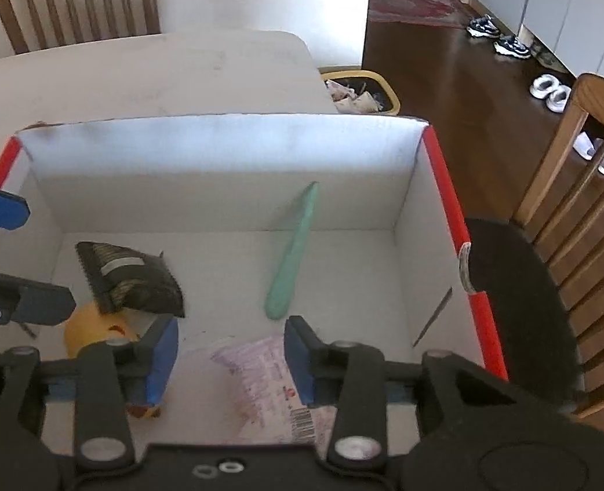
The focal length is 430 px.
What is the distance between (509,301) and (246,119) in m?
0.56

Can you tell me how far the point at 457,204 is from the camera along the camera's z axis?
0.21 m

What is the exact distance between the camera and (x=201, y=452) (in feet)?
0.18

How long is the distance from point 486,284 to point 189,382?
21.31 inches

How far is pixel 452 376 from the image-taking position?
83 mm

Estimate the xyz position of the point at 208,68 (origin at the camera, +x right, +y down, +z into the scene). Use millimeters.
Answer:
(-101, -199, 450)

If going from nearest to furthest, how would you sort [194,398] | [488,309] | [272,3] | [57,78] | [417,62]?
[488,309] → [194,398] → [57,78] → [272,3] → [417,62]

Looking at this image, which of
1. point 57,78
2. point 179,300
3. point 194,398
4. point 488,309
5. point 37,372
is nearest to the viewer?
point 37,372

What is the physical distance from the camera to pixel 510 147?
4.995 feet

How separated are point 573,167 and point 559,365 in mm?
1273

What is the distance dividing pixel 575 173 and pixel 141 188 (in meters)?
1.73

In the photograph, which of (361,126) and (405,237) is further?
(405,237)

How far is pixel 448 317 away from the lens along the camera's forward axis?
210 mm

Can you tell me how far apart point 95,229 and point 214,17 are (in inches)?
37.83

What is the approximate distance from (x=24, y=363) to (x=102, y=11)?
1159 millimetres

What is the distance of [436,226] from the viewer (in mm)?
229

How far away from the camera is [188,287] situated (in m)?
0.28

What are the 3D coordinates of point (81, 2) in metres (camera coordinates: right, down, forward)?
(-0.552, -0.636, 0.891)

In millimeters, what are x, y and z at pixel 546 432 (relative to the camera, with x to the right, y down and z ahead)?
(42, 31, 59)

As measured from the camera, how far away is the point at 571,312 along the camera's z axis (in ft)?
2.01

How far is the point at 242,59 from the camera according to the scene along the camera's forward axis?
462mm

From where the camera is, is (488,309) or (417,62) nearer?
(488,309)

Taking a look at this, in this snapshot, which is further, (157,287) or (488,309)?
(157,287)
